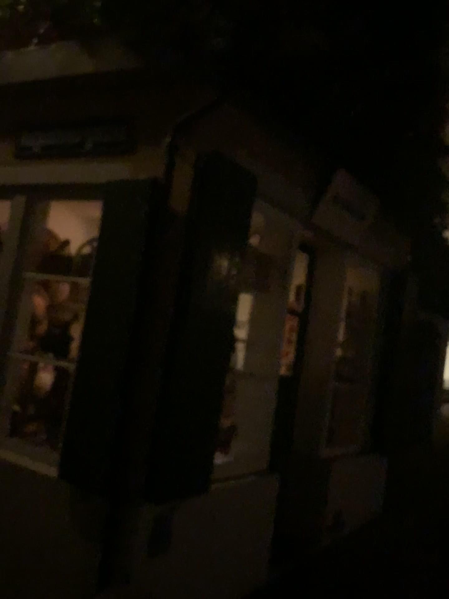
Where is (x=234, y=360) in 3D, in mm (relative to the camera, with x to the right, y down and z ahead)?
(69, 454, 3434)

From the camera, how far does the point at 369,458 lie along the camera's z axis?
445 cm

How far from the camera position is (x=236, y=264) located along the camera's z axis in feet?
8.78

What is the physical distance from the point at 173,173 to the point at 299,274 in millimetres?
1655

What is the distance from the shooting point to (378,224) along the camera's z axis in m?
4.31

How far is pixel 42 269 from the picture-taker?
3.02 meters

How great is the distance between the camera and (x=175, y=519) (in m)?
2.54

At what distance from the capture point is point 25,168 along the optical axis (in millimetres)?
3074

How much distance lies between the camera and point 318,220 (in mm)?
3605

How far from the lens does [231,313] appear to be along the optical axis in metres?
2.68

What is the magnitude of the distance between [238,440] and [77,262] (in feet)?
5.19

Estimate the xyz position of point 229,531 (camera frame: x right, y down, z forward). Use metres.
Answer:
(0.03, 1.36, 2.91)

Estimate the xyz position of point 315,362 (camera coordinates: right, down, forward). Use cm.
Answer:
(74, 56, 409)

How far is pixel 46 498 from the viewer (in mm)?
2607
